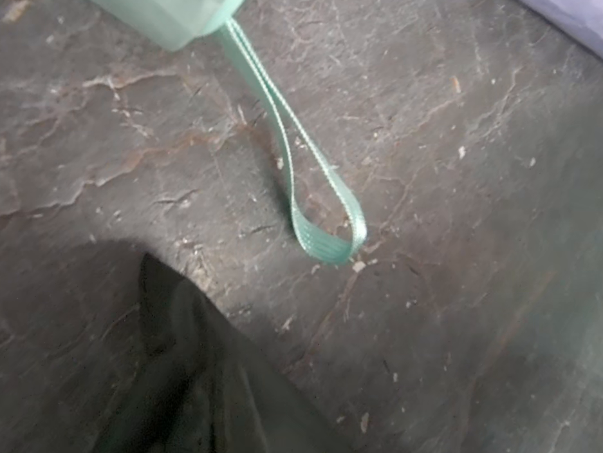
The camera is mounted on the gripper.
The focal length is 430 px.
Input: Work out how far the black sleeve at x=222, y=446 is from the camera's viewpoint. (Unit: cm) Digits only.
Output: 7.0
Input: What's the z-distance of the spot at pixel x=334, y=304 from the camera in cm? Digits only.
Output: 15.5
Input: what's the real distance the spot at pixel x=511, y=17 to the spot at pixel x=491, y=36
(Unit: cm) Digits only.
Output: 1.6
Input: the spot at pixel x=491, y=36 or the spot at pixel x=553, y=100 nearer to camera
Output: spot at pixel x=491, y=36
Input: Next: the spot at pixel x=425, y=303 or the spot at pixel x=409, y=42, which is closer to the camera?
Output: spot at pixel x=409, y=42
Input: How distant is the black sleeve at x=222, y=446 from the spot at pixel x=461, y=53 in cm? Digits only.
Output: 15.7
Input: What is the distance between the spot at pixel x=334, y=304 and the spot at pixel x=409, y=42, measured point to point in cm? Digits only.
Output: 8.8
